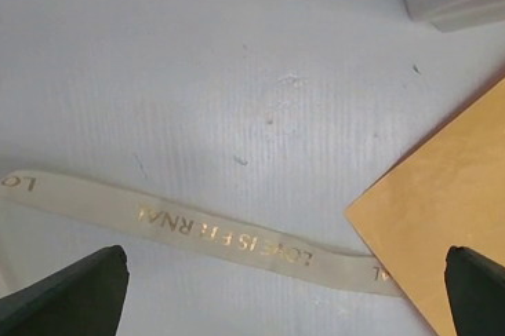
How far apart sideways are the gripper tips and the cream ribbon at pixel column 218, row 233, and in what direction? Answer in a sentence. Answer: With respect to the gripper tips, the lateral displacement of the cream ribbon at pixel column 218, row 233 is 0.040 m to the left.
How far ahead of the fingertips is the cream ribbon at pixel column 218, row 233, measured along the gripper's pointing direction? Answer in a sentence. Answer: Projected onto the approach axis, the distance from the fingertips to the cream ribbon at pixel column 218, row 233 comes to 0.105 m.
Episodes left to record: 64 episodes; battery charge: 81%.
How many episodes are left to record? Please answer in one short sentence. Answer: There are 64 episodes left to record.
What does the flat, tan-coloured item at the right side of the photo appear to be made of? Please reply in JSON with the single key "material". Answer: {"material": "paper or cardboard"}
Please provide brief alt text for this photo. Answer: Gripper above a printed ribbon and tan sheet
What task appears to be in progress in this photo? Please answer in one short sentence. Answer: The gripper may be about to handle something on the surface, but the exact task is not clear from this photo alone.
